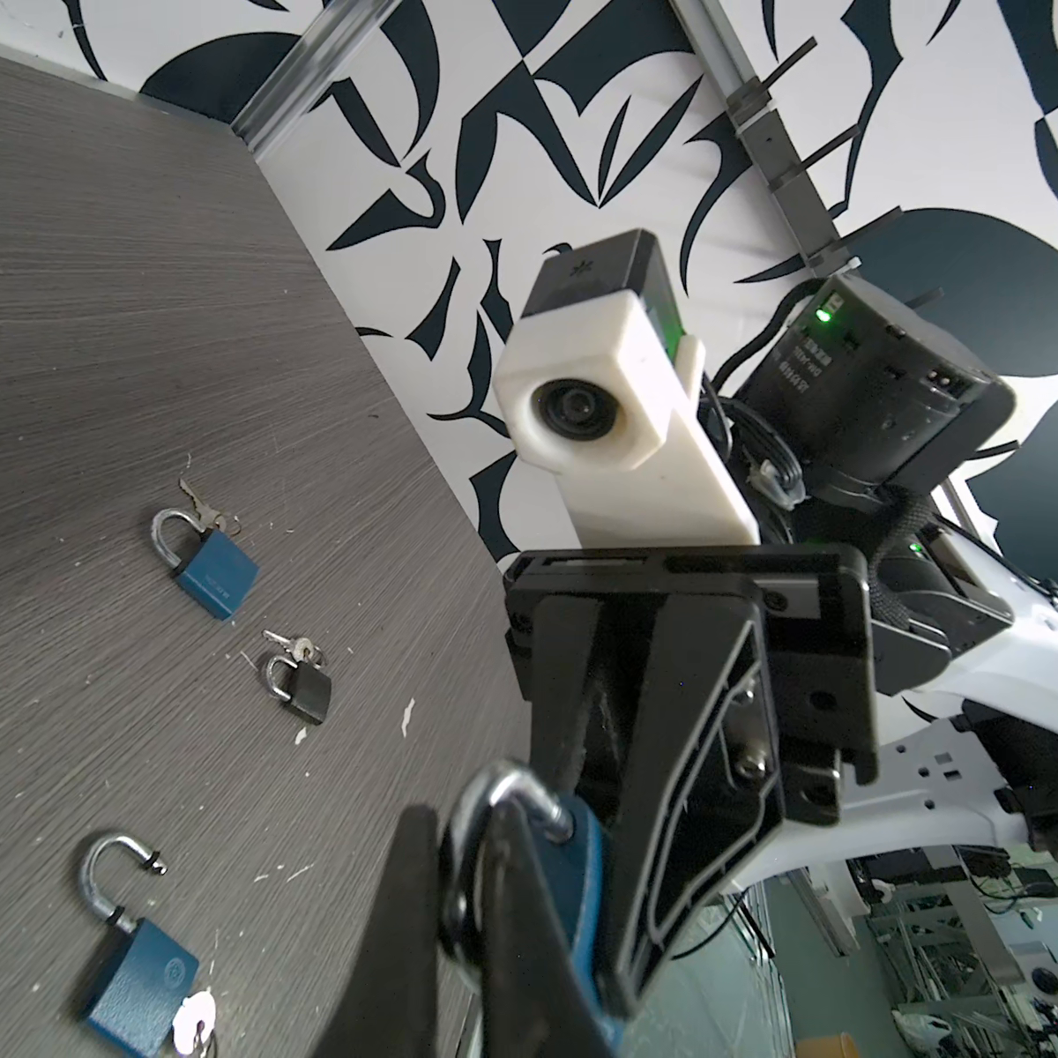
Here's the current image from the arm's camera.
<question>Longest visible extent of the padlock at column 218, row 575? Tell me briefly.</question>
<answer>Probably 7.2 cm.</answer>
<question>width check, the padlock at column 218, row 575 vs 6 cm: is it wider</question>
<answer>no</answer>
